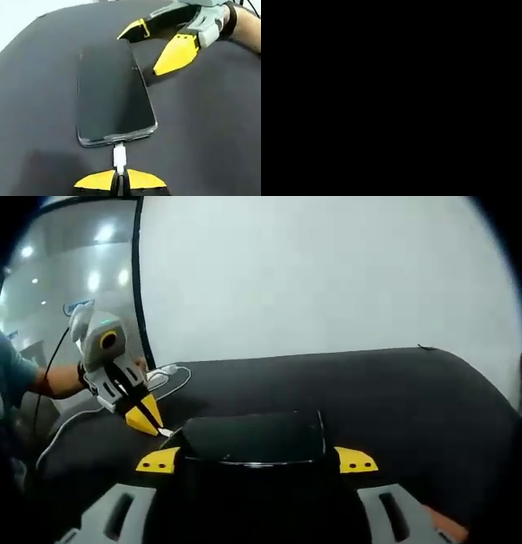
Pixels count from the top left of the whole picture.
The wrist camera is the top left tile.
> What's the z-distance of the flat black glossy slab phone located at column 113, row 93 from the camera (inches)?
6.9
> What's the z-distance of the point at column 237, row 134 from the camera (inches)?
5.4
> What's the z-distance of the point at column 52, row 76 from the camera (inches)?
8.6
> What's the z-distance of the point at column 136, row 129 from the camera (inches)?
5.6
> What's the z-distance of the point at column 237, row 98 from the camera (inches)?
6.5
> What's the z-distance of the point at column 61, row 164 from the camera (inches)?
5.2
